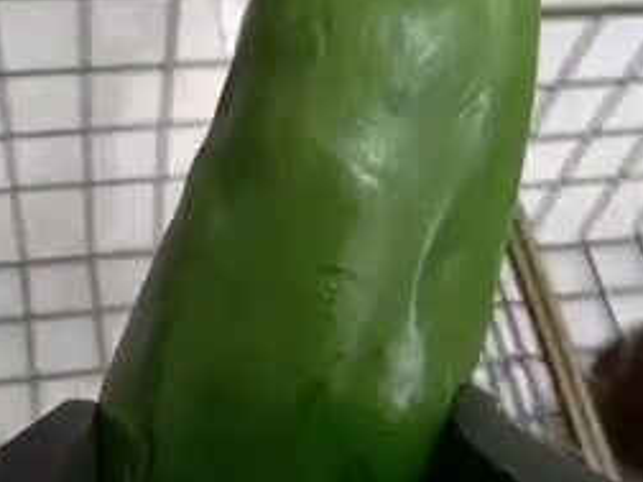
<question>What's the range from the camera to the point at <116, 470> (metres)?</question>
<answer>0.097 m.</answer>
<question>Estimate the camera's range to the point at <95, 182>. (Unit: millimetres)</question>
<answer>369 mm.</answer>
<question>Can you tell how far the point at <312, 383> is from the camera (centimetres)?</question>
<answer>9.5 cm.</answer>
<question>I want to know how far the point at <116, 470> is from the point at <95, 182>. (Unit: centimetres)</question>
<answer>28.8 cm.</answer>
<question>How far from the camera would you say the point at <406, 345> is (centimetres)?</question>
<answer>9.9 cm.</answer>
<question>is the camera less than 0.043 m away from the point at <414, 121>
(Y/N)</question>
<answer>N.</answer>
